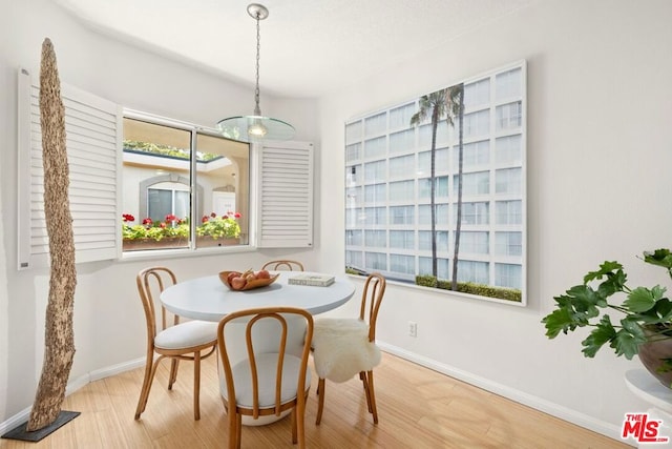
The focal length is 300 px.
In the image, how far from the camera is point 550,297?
76.9 inches

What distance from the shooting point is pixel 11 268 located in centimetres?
181

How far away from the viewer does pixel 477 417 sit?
1922 mm

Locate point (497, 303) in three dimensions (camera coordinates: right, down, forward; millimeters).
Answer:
(1155, 564, 2176)

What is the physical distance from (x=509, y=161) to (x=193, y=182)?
274 cm

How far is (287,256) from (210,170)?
125 cm

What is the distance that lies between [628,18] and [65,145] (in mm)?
3411

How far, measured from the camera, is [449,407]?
2.03 m

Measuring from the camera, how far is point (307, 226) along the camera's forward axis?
3.50 meters

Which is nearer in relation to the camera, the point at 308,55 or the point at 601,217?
the point at 601,217

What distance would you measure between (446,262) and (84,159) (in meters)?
2.82

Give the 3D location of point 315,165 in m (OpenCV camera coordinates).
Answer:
(-0.24, -0.69, 3.55)

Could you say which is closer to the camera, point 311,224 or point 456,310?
point 456,310

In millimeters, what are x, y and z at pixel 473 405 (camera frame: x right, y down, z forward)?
(924, 1218, 2049)

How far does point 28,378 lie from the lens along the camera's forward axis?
6.32 feet

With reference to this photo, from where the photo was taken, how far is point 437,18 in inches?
85.0

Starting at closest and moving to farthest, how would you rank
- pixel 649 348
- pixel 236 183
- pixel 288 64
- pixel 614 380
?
pixel 649 348
pixel 614 380
pixel 288 64
pixel 236 183

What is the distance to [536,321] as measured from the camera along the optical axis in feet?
6.61

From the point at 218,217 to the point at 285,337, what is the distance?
7.45 feet

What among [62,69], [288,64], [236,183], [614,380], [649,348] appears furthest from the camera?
[236,183]

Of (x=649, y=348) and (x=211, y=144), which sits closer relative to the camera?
(x=649, y=348)

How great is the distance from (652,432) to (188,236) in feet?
11.1

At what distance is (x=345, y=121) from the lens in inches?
124
